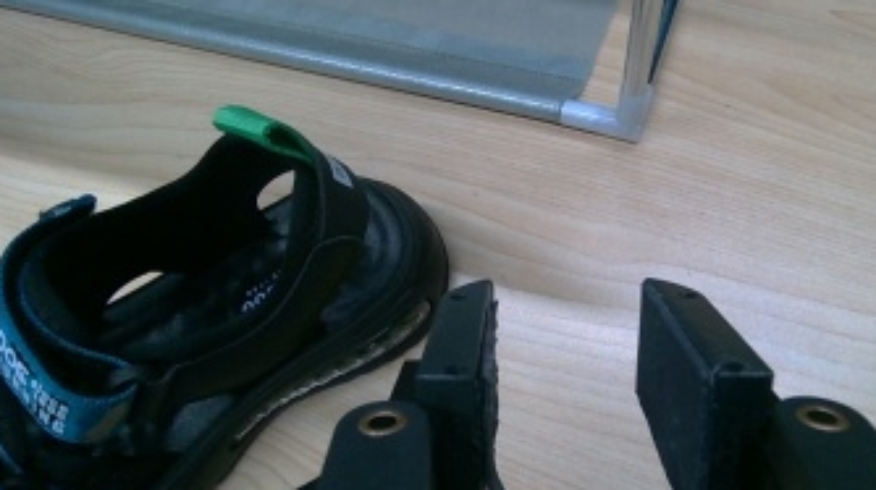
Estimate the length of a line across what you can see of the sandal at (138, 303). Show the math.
Actual span ≈ 9.5 cm
Edges: (78, 199), (232, 464)
Span in the image = √((232 − 78)² + (464 − 199)²) = 306 px
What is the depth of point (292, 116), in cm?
27.0
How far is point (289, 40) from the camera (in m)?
0.285
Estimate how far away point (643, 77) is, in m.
0.222
